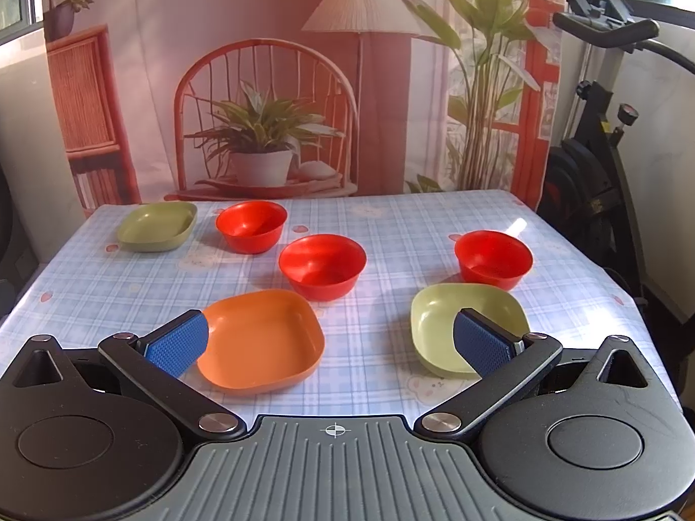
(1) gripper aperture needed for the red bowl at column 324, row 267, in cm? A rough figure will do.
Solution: About 12 cm across.
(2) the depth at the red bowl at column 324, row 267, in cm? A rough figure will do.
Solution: Close to 57 cm.
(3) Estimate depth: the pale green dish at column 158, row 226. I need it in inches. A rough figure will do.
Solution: Estimated at 27 in.
